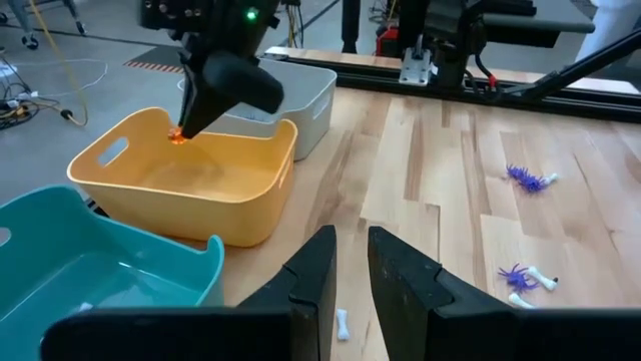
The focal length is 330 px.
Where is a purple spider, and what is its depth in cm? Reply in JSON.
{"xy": [533, 184], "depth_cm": 40.0}
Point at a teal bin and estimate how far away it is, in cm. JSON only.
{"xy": [83, 262], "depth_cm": 30.9}
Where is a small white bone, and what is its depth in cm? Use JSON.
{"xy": [342, 312], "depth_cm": 27.6}
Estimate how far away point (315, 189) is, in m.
0.399
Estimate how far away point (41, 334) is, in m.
0.258
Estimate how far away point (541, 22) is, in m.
0.736
